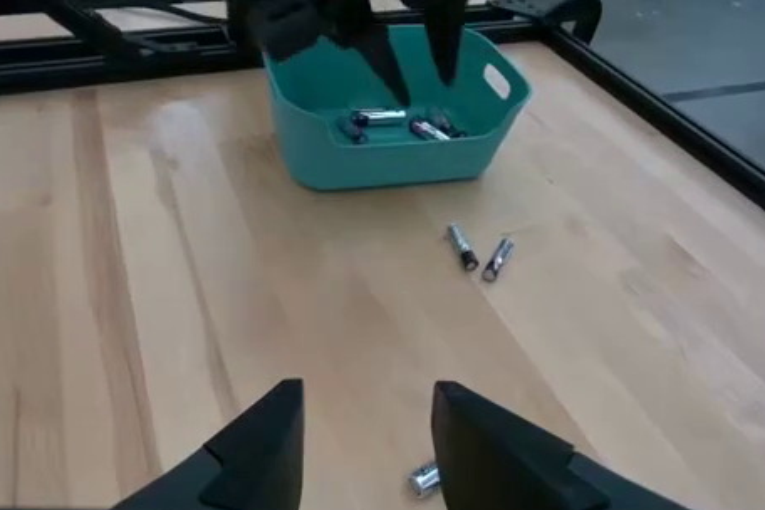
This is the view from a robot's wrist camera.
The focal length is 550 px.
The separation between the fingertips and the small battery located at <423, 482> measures 19.3 centimeters.
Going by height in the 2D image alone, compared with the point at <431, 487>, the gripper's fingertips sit higher.
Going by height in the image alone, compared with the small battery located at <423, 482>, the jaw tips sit higher.
